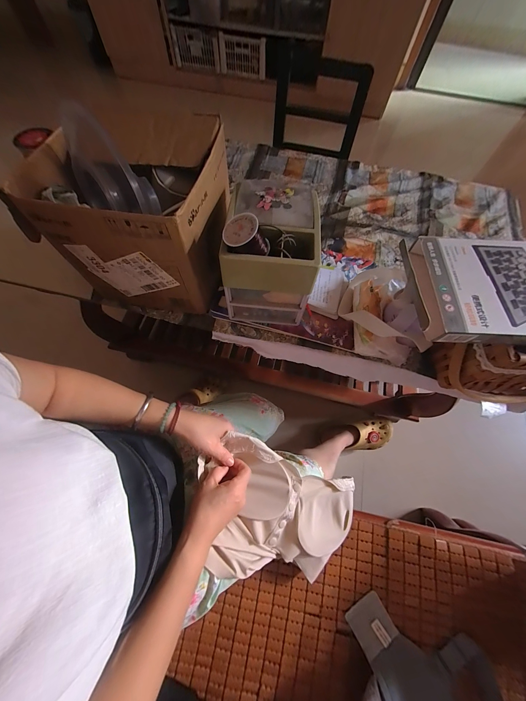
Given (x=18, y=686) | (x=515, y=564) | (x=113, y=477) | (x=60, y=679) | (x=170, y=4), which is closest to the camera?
(x=18, y=686)

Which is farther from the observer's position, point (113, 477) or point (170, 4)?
point (170, 4)

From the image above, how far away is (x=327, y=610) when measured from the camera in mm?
438

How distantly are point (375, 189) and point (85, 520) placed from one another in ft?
2.747

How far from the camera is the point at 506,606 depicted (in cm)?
43.0

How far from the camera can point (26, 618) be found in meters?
0.183

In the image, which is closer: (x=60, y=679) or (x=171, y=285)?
(x=60, y=679)

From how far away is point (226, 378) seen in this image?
2.800 feet

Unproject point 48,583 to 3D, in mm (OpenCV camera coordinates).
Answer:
(-181, 197, 204)

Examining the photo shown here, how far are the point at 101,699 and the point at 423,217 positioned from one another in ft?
3.036

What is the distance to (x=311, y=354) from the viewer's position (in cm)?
45.3

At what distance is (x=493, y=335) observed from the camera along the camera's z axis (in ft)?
0.936

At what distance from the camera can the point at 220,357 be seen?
814 mm

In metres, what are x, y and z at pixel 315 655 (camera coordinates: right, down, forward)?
(0.091, 0.528, 0.418)

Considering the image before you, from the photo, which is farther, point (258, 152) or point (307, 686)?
point (258, 152)

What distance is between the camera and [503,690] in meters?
0.405

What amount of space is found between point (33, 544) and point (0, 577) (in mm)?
27

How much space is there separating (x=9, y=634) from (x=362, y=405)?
78.6 centimetres

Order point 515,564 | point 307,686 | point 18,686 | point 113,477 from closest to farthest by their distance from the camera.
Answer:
point 18,686
point 113,477
point 307,686
point 515,564

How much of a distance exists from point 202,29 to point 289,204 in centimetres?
217.3

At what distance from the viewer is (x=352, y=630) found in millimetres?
426

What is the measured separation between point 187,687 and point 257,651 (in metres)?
0.127

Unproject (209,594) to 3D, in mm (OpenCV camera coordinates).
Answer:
(-77, 353, 349)
